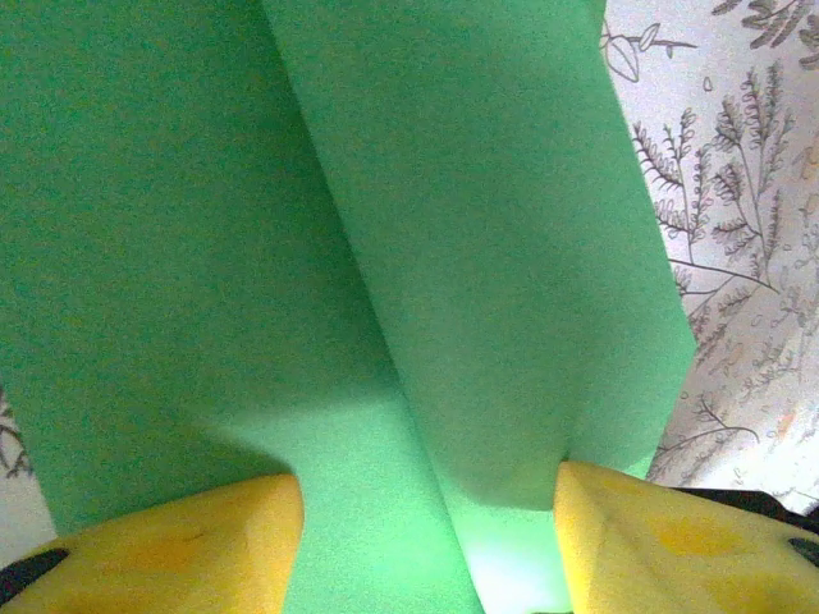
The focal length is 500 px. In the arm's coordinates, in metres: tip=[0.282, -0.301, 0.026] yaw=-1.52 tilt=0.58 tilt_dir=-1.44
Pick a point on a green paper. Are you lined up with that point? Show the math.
Green paper: pixel (467, 127)
Where the gripper would land: (412, 478)
Gap right in the picture ≈ 0.009 m
Gap up in the picture ≈ 0.065 m
Picture right, in the arm's axes = (cos(yaw), sin(yaw)) = (cos(-1.52), sin(-1.52)) = (0.051, -0.999)
Picture up, in the arm's axes = (-sin(yaw), cos(yaw)) = (0.999, 0.051)
Move = gap right × picture right + gap up × picture up = 0.009 × (0.051, -0.999) + 0.065 × (0.999, 0.051) = (0.065, -0.006) m
Goal = tip + move = (0.282, -0.301) + (0.065, -0.006) = (0.347, -0.307) m
Length of the move = √(0.065² + (-0.006)²) = 0.065 m
Lined up (within 0.02 m)? 0.065 ≥ 0.02, so no
